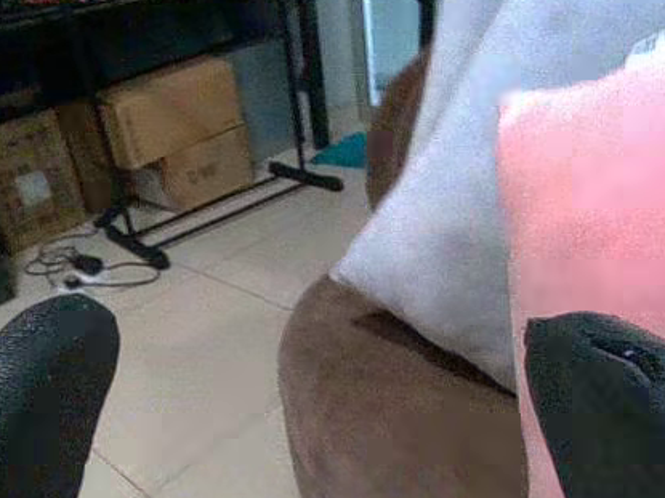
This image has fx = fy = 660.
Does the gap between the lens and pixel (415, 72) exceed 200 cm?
No.
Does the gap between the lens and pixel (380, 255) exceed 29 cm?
Yes.
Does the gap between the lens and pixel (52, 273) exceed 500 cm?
No.
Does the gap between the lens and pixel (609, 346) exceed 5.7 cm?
Yes.
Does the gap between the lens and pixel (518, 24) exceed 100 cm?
No.
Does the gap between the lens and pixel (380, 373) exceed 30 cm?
Yes.
